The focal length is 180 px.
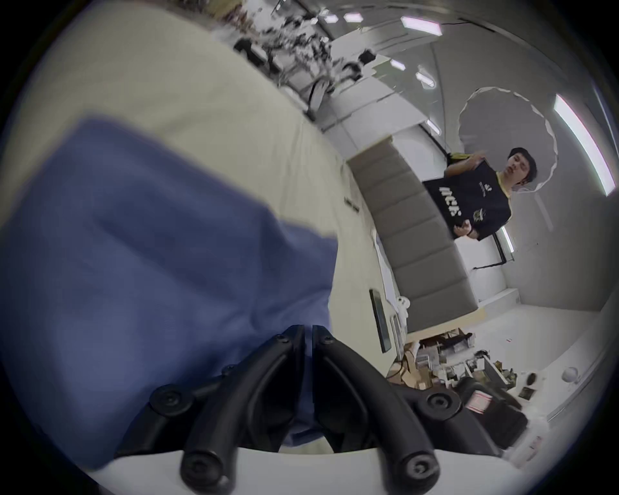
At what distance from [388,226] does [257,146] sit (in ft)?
2.547

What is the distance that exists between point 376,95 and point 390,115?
2.470 feet

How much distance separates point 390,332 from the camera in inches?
17.91

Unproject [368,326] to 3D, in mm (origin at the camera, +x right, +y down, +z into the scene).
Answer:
(121, 161, 344)

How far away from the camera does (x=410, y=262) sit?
756 millimetres

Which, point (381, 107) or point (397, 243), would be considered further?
point (381, 107)

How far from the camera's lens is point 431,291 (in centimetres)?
67.0

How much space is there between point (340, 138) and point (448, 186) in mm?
2506

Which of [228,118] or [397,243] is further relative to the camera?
[397,243]

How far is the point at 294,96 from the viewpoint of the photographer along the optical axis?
1.773 meters

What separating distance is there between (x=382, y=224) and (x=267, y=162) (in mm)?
762

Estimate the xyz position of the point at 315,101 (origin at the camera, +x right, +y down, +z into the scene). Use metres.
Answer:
(0.071, -1.963, 1.936)

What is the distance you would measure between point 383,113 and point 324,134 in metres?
1.146

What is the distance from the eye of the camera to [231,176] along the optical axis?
0.178 metres

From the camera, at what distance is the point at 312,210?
326mm

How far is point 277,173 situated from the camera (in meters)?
0.268

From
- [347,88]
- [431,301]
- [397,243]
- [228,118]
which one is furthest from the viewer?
[347,88]

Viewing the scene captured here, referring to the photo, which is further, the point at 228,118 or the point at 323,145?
the point at 323,145

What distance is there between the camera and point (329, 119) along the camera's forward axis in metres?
2.972

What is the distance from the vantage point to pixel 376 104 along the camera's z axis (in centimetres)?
241.0

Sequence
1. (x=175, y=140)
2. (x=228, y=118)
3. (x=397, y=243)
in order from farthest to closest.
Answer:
(x=397, y=243) → (x=228, y=118) → (x=175, y=140)

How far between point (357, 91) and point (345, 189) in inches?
146.11

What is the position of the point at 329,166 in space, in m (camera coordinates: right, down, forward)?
(0.072, -0.294, 0.615)
